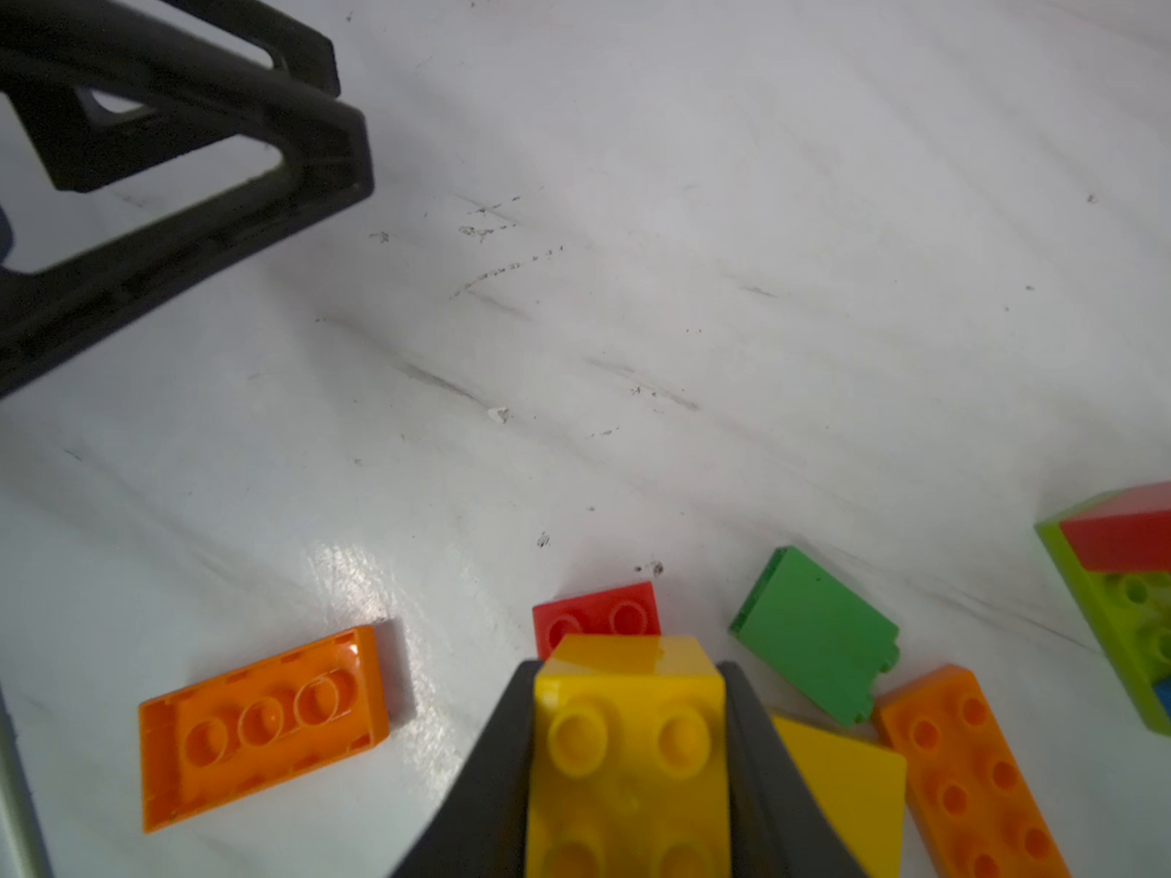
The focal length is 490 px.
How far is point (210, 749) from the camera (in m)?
0.142
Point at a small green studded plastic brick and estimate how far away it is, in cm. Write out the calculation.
Position in the image: (801, 623)
Edge pixels: (787, 680), (854, 593)
Size in the image = √((854 − 787)² + (680 − 593)²) = 110 px
Physical size ≈ 3.1 cm
Distance = focal length × physical size ÷ size in the image = 490 × 3.1 ÷ 110 = 13.8 cm
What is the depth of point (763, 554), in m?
0.165
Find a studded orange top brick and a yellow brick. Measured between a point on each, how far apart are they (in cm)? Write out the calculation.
Studded orange top brick: at (973, 803), depth ≈ 13.6 cm
Yellow brick: at (626, 815), depth ≈ 7.1 cm
Gap in the image plane ≈ 10.6 cm
Depth gap = 13.6 − 7.1 = 6.5 cm
Distance = √(gap in the image plane² + depth gap²) = √(10.6² + 6.5²) = 12.4 cm
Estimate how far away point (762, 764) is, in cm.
6.9
